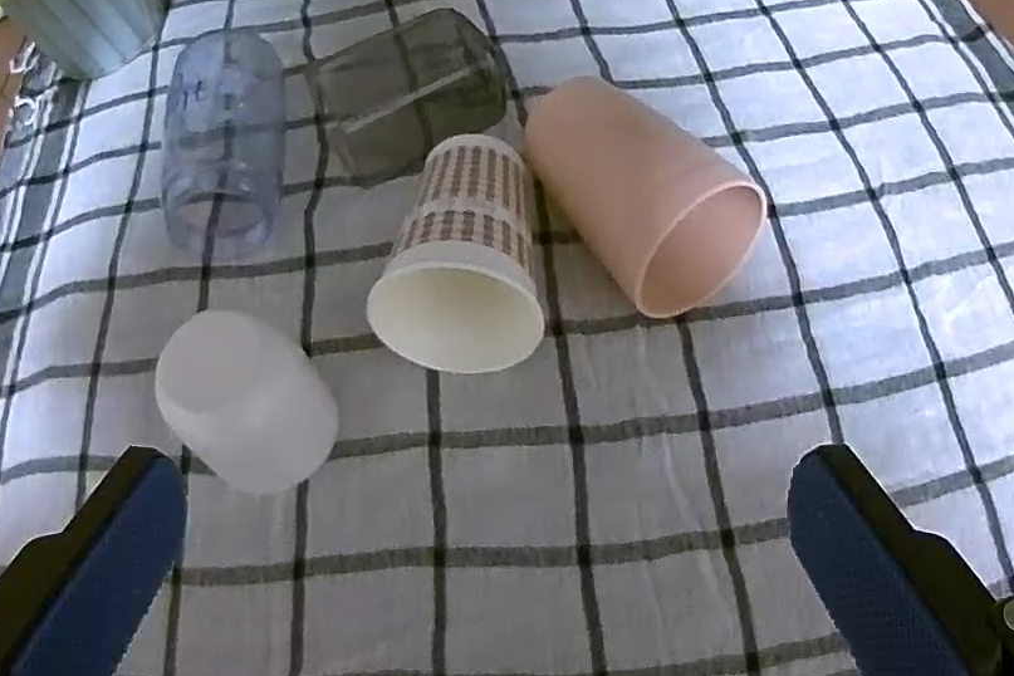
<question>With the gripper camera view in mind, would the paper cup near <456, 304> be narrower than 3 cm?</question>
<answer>no</answer>
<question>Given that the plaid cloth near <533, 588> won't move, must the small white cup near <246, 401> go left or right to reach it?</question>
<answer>right</answer>
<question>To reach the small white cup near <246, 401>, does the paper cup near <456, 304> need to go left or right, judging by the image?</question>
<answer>left</answer>
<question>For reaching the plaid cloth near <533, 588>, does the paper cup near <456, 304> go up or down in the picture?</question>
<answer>down</answer>
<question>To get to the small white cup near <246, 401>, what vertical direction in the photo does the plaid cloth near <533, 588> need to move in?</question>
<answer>up</answer>
